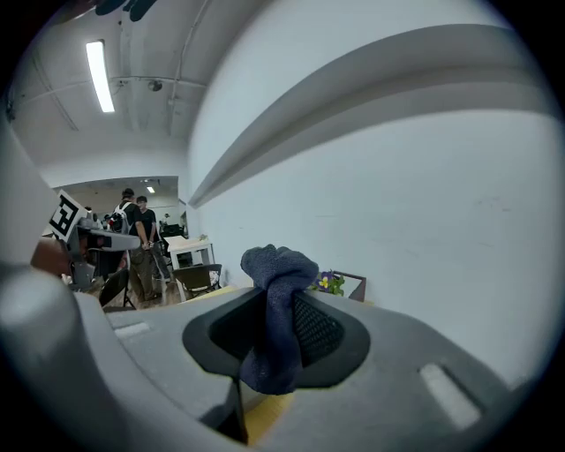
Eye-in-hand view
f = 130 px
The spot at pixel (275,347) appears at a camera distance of 8.5 cm.
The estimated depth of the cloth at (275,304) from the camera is 9.2 cm.
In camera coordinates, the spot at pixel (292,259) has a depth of 10.2 cm.
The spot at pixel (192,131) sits 169.2 cm from the camera.
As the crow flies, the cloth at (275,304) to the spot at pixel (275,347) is 4.0 cm.
